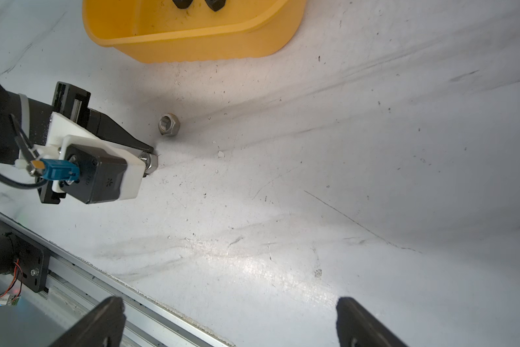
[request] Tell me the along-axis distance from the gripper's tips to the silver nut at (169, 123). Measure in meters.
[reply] Approximately 0.209 m
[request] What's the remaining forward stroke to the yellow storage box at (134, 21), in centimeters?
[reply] Approximately 28.9 cm
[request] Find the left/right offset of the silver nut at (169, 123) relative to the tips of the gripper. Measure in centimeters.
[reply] Left: 7.7 cm
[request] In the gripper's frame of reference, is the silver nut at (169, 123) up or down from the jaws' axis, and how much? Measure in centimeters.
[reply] Up: 2.8 cm
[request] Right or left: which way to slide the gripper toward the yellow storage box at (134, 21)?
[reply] Left
